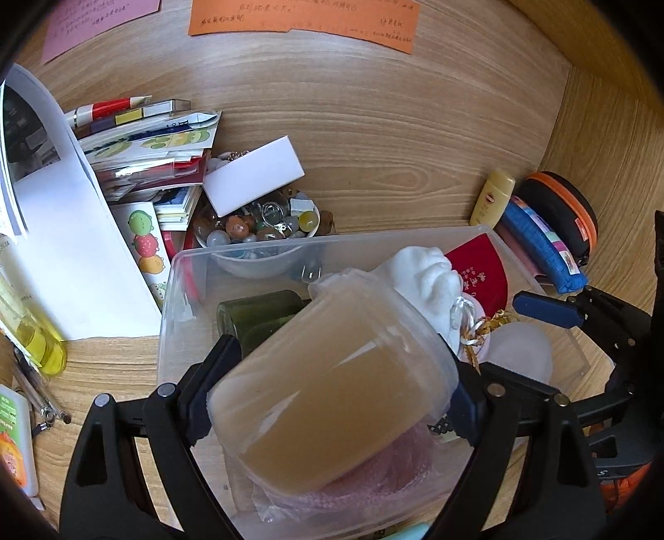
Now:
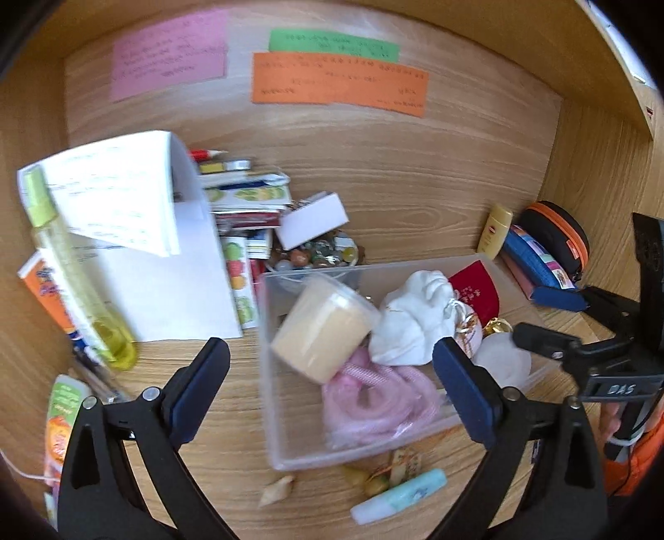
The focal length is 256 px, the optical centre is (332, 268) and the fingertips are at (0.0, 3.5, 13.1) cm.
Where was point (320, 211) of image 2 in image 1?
[265, 162]
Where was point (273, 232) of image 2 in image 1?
[200, 193]
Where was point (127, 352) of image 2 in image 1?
[55, 355]
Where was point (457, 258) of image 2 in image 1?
[452, 230]
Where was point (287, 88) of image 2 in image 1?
[234, 15]
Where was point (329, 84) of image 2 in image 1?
[288, 8]
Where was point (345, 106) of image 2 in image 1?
[309, 35]
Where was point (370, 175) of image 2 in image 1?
[341, 122]
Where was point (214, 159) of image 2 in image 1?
[136, 106]
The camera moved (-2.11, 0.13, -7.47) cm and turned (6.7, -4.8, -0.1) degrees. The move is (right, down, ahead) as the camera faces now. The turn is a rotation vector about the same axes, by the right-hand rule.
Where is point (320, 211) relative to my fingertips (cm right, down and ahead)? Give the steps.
Match in image 1: (265, 162)
Lens distortion: too large to triangulate
Estimated depth: about 25.0 cm
Right of the camera = (x - centre x) * depth / focal length = (320 - 332) * 25.0 / 256 = -1.2 cm
Down from the camera = (y - centre y) * depth / focal length = (211 - 268) * 25.0 / 256 = -5.6 cm
Offset = (right, down, depth) - fingertips = (-1.2, -5.6, 25.0) - (0.0, 3.5, 13.1) = (-1.2, -9.1, 11.9) cm
Between the fingers? no
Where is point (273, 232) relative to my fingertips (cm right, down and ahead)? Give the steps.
Match in image 1: (200, 193)
Lens distortion: too large to triangulate
Estimated depth: about 26.1 cm
Right of the camera: about -6.2 cm
Down from the camera: about -3.8 cm
Offset = (right, down, depth) - fingertips = (-6.2, -3.8, 26.1) - (0.0, 3.5, 13.1) = (-6.2, -7.3, 13.0) cm
Between the fingers? no
